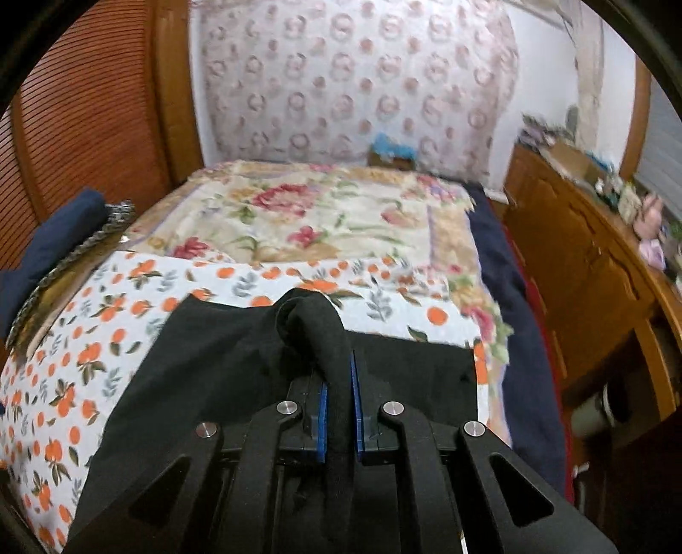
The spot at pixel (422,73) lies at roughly 51.0 inches from the camera.
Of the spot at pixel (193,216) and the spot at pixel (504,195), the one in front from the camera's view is the spot at pixel (193,216).
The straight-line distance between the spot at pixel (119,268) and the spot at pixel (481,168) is 81.7 inches.
